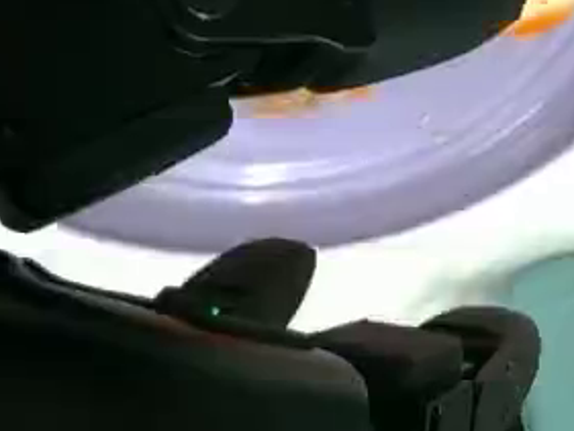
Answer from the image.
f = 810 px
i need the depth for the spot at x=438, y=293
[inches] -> 16.1
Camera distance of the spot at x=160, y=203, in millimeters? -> 266
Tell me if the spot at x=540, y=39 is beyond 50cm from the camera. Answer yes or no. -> no
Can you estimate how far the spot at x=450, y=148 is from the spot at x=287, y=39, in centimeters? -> 19.2
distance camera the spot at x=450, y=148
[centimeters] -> 27.2
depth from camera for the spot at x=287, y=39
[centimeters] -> 8.8
